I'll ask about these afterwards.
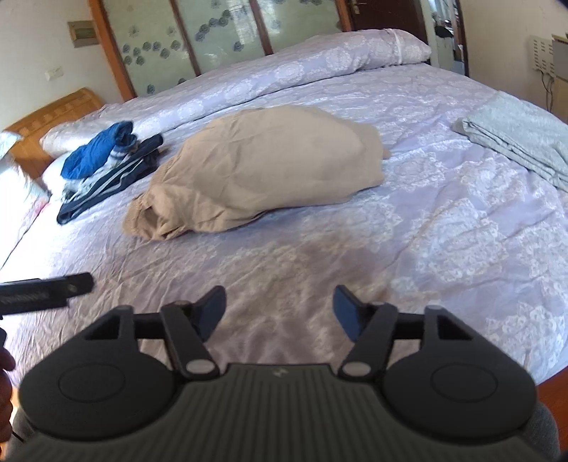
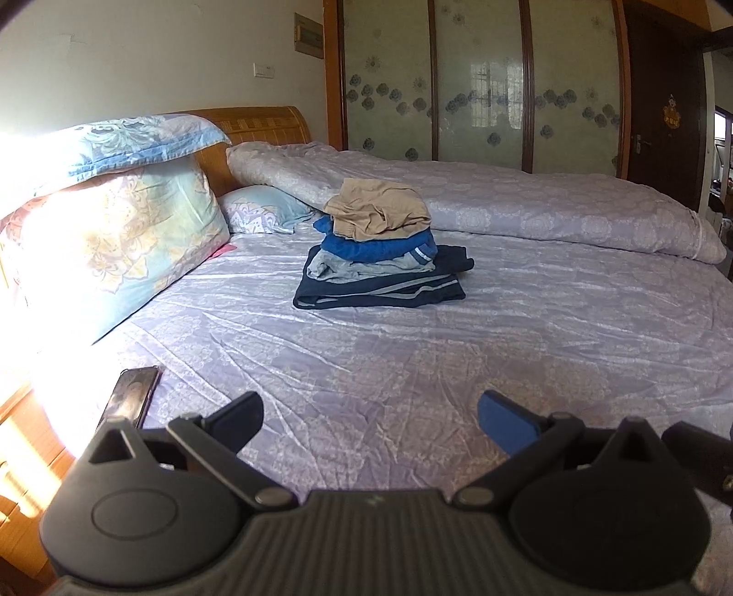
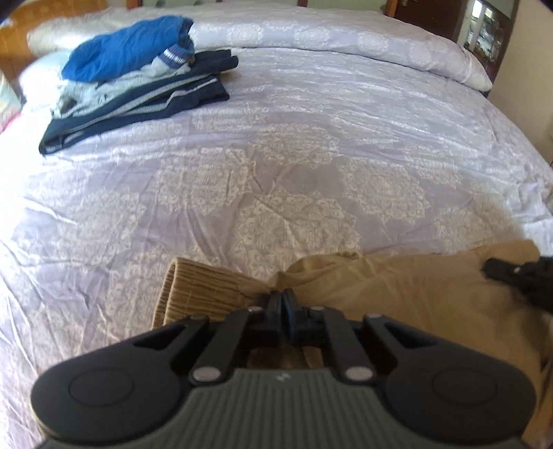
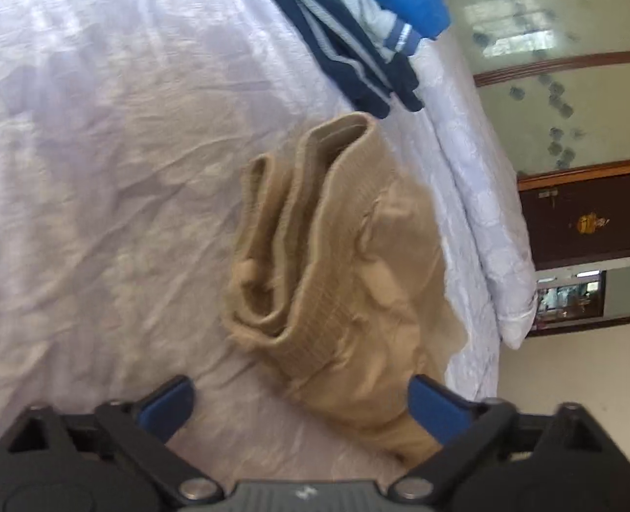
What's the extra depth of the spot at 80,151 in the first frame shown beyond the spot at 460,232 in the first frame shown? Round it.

The spot at 80,151 in the first frame shown is 38 centimeters farther back.

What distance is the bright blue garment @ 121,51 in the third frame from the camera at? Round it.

Depth: 24 centimeters.

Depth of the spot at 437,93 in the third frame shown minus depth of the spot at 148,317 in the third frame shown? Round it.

39 centimeters behind.

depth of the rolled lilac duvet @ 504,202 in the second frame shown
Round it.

Looks like 97 centimeters.

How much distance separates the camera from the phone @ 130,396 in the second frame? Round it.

39 centimeters from the camera.

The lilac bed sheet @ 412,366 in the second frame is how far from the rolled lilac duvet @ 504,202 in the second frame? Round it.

Roughly 74 centimeters in a straight line.

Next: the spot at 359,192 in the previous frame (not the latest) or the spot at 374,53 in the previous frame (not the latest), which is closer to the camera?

It looks like the spot at 359,192 in the previous frame (not the latest) is nearer.

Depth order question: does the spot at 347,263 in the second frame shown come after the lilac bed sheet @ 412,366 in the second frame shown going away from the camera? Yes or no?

Yes.

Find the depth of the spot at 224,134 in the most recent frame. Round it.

It's roughly 20 centimeters from the lens.

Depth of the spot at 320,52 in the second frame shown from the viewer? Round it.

Roughly 185 centimeters.

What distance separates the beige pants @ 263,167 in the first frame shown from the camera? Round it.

About 31 centimeters.

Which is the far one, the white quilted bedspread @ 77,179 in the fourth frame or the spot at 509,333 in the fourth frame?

The spot at 509,333 in the fourth frame, I'd say.

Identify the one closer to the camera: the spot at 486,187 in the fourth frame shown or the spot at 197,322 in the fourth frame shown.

Looks like the spot at 197,322 in the fourth frame shown.

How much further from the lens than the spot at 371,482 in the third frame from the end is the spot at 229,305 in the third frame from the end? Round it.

About 34 centimeters.

